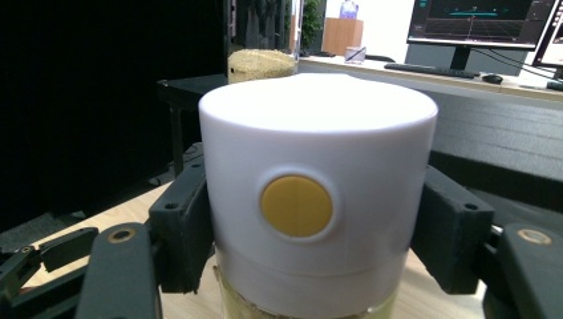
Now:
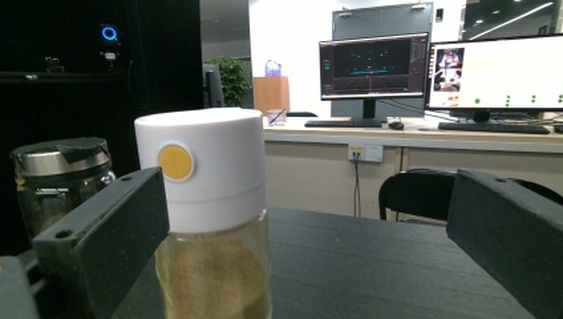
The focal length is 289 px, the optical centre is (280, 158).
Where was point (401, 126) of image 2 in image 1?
[499, 81]
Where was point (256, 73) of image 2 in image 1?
[330, 14]
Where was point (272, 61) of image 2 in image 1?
[350, 2]
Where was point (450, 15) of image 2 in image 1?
out of view
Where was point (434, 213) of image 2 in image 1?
hidden
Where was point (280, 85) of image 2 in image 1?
[354, 29]
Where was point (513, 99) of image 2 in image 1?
out of view
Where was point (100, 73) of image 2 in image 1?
out of view
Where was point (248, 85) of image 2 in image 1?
[320, 26]
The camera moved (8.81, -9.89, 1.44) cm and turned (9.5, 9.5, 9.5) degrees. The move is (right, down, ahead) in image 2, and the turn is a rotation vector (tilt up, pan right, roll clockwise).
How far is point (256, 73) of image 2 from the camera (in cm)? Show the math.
Same point in image 1: (330, 14)
Lens distortion: small
With the camera's turn undone = (330, 14) rotated by (-9.5, -9.5, -9.5) degrees = (261, 69)
Disparity in x = 261 − 256 = 5 px, too small to triangulate
Depth by eye ≈ 484.1 cm
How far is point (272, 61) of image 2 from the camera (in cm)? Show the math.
Same point in image 1: (350, 2)
Lens distortion: small
With the camera's turn undone = (350, 2) rotated by (-9.5, -9.5, -9.5) degrees = (277, 57)
Disparity in x = 277 − 272 = 5 px, too small to triangulate
Depth by eye ≈ 459.4 cm
